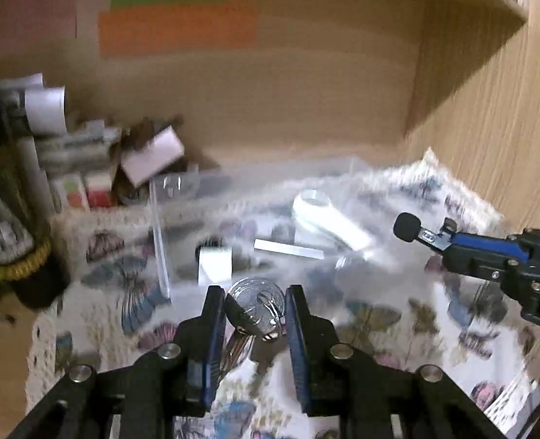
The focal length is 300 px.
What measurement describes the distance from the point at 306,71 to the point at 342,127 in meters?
0.123

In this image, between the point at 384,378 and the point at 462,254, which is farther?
the point at 462,254

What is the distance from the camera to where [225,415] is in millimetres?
177

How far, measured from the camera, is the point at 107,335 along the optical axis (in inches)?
8.54

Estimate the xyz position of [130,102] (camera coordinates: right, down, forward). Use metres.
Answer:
(-0.179, -0.152, 0.336)

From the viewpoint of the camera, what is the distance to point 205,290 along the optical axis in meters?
0.185

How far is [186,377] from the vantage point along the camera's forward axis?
0.233 feet

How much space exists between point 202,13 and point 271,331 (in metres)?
0.368

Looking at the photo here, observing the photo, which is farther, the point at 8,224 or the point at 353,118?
the point at 353,118

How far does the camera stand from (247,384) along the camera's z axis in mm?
200

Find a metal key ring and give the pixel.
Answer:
(256, 306)

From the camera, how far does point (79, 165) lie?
24.7 cm

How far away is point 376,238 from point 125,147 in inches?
12.61

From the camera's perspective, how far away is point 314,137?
1.560 ft

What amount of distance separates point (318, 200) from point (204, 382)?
29.9 cm

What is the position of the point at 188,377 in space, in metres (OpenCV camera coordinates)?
(-0.022, 0.043, 0.071)

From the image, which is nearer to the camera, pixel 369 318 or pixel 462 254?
pixel 462 254

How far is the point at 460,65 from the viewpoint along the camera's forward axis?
37.1cm
